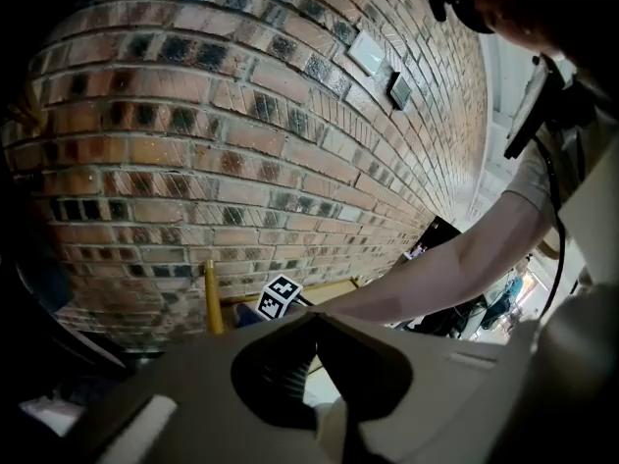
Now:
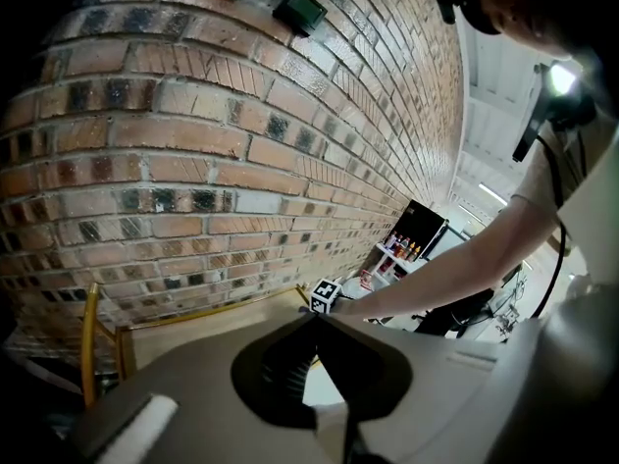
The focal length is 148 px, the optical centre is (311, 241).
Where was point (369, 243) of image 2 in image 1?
[398, 251]
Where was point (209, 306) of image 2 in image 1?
hidden
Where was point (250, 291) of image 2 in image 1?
[316, 279]
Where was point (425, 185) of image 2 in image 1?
[448, 203]
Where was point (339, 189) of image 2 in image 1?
[392, 207]
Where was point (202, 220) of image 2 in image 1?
[318, 221]
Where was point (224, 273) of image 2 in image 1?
[310, 261]
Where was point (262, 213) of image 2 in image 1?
[349, 220]
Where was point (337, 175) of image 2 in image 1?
[393, 198]
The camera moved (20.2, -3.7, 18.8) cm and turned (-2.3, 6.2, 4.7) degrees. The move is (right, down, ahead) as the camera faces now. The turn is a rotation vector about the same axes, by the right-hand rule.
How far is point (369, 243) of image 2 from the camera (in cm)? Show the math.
Match in image 1: (398, 251)
Lens distortion: too large to triangulate
Estimated depth ≈ 111.1 cm
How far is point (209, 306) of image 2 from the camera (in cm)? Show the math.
Match in image 1: hidden, so can't triangulate
Estimated depth ≈ 45.2 cm
